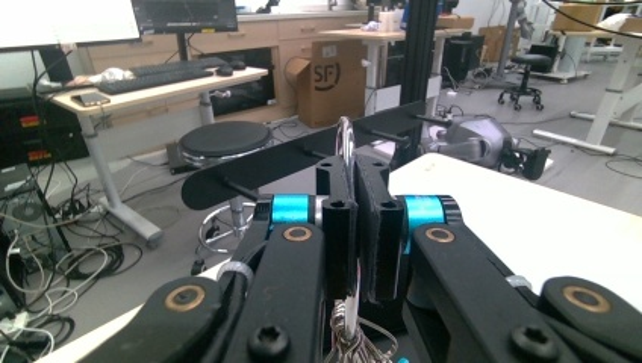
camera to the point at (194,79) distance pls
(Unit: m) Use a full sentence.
The z-distance from the camera to the point at (194,79) is 1.397 m.
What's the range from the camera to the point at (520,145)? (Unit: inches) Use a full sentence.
In camera coordinates, the point at (520,145) has a depth of 73.7 in.
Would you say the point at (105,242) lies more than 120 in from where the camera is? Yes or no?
no
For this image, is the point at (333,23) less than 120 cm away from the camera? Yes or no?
no
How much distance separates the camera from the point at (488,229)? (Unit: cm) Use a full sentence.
In camera coordinates, the point at (488,229) has a depth of 45.3 cm.
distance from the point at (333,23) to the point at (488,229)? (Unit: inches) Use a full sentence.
The distance of the point at (333,23) from the point at (488,229) is about 111.1 in.
